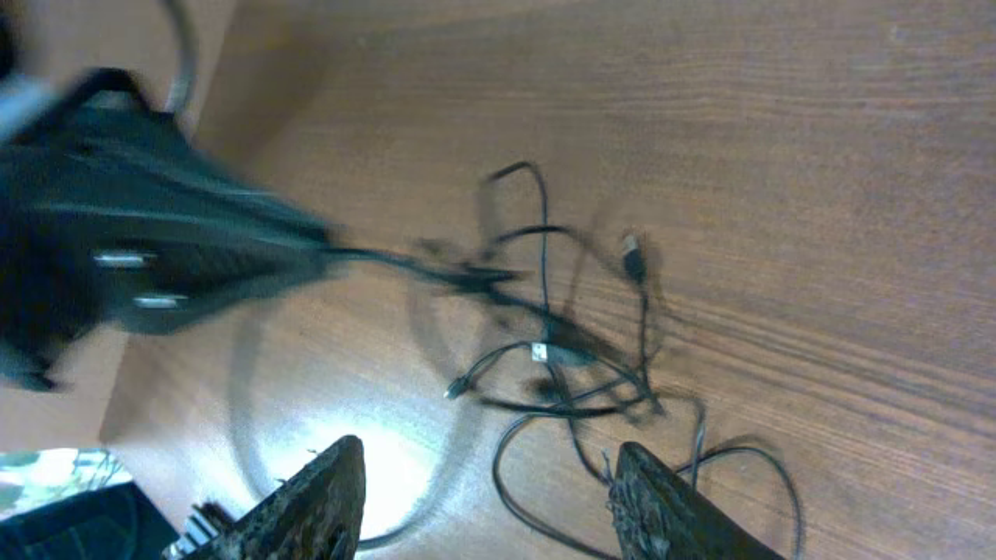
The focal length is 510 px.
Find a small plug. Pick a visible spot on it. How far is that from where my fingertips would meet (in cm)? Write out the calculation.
Where the fingertips would meet: at (492, 464), depth ~ 9.5 cm
Small plug: at (634, 263), depth ~ 36.5 cm
Ahead = object depth - fingertip depth = 36.5 - 9.5 = 27.0 cm
Right of the fingertips ~ 10.2 cm
Down from the fingertips ~ -4.6 cm
Distance = sqrt(ahead**2 + right**2 + down**2) = sqrt(27.0**2 + 10.2**2 + (-4.6)**2) = 29.2 cm
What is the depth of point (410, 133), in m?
0.531
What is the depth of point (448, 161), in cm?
49.0
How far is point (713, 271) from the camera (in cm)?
33.3
